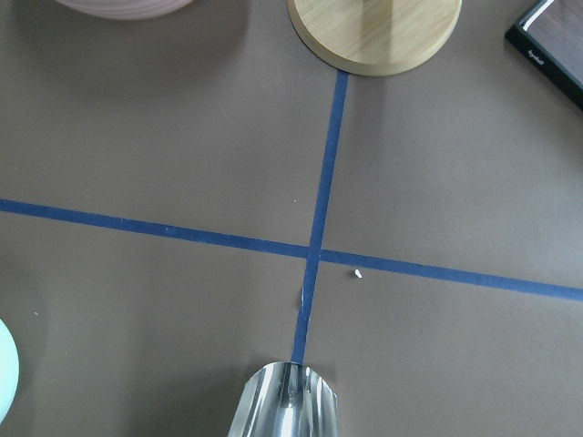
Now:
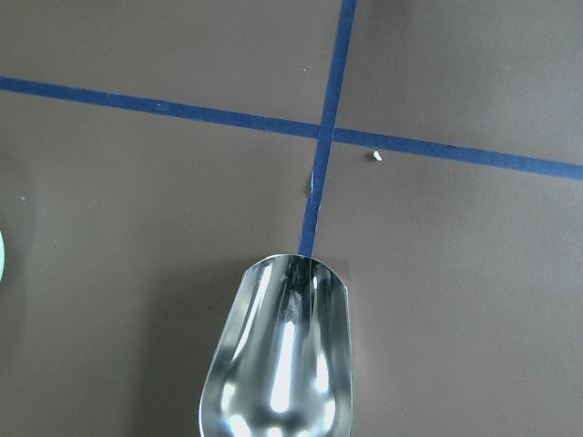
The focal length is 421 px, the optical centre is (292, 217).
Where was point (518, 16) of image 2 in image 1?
[468, 159]
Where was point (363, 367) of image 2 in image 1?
out of view
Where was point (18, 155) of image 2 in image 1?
[34, 273]
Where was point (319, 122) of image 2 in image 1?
[308, 244]
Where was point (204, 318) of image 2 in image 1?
[205, 422]
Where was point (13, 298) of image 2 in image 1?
[22, 408]
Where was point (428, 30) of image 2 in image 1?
[397, 169]
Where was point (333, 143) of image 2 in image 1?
[320, 262]
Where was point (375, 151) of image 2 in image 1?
[356, 269]
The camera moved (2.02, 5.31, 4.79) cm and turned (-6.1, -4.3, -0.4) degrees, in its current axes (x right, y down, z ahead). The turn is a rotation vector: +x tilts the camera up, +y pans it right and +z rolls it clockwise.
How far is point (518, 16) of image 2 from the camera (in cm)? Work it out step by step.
Match in image 1: (468, 159)
Lens distortion: small
Corrected for the turn = (468, 159) rotated by (6.1, 4.3, 0.4) degrees = (511, 111)
Parallax in y = 111 − 16 = 95 px
Pixels from centre = 111 − 217 = -106 px
Depth = (focal length × move down − pixels from centre × move ahead) / parallax = (421 × 5.31 − (-106) × 4.79) / 95 = (2235.51 − (-507.74)) / 95 = 2743.25 / 95 = 28.9 cm
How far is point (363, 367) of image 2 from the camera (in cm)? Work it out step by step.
Match in image 1: out of view, so can't triangulate
Depth ≈ 30.2 cm
